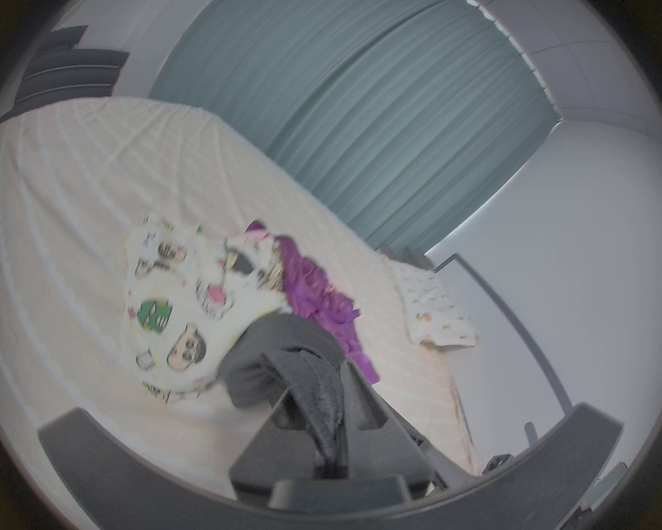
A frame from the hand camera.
Measure how far point (340, 176) and point (356, 210) are from each other. (in millimeters)

311

Measure how far point (403, 297) and point (341, 105) are from each other. (in millimeters)

1382

Measure how far point (423, 139) and point (292, 210) are from each other. (in millimeters)

1216

Range to point (403, 297)? (in millimeters)

916

Point (292, 210) — depth? (in millimeters)

718

Which is at less depth: point (441, 225) or point (423, 139)?

point (423, 139)

